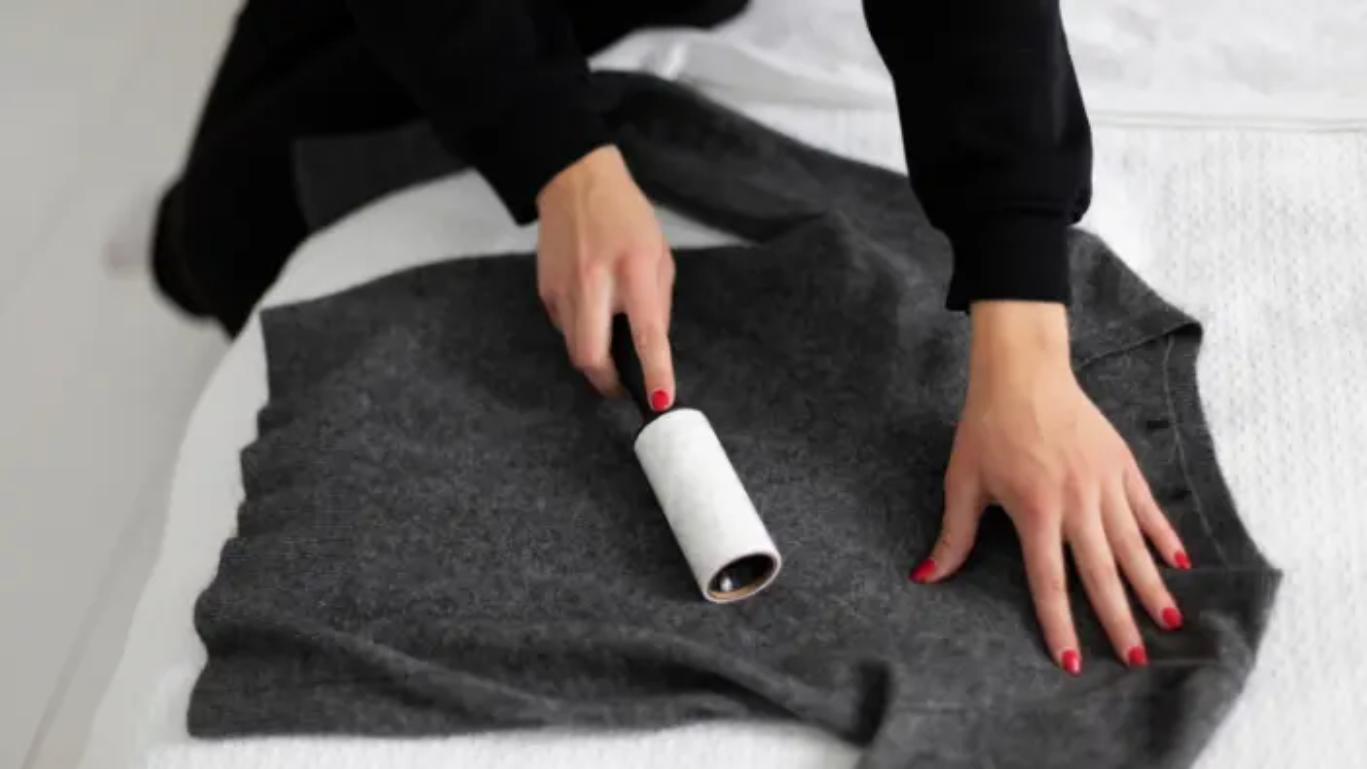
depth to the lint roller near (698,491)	110 cm
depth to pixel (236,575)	114 cm
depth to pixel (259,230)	145 cm
